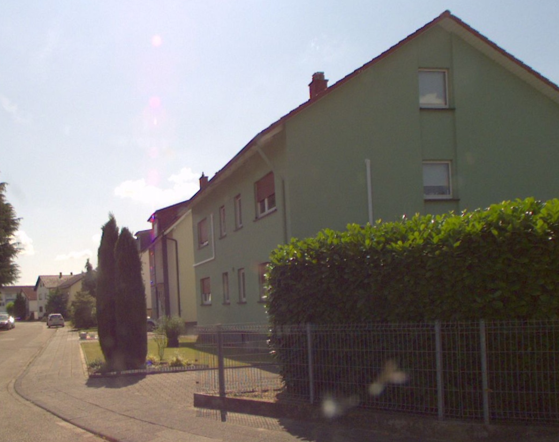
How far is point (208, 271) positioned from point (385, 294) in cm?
1819

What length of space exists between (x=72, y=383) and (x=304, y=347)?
5.97 metres

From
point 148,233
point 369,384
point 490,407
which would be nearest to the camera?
point 490,407

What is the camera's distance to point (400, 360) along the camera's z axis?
6514 mm

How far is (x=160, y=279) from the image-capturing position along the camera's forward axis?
36.7 meters

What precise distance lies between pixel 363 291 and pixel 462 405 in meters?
1.65

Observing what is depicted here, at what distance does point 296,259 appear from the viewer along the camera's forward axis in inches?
298

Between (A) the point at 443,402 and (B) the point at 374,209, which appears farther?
(B) the point at 374,209

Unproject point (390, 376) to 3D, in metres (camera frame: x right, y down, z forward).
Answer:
(1.30, 1.90, 6.72)

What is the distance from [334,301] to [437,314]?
51.1 inches

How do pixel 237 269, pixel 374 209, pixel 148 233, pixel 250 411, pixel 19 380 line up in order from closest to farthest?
pixel 250 411, pixel 19 380, pixel 374 209, pixel 237 269, pixel 148 233

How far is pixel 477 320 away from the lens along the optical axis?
6.19 metres

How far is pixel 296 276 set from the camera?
24.7 feet

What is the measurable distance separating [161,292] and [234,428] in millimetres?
32007

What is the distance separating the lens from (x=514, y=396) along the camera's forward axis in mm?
5971

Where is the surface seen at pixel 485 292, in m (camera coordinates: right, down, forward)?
(2.10, 0.80, 6.24)

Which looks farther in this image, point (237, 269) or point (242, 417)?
point (237, 269)

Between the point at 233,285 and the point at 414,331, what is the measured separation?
14636 millimetres

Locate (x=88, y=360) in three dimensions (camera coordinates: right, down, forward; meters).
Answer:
(-5.90, 4.18, 14.97)

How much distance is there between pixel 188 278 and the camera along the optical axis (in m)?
33.0

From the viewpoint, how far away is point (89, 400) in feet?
27.6

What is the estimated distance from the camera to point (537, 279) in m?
6.13

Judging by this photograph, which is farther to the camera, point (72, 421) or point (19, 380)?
point (19, 380)
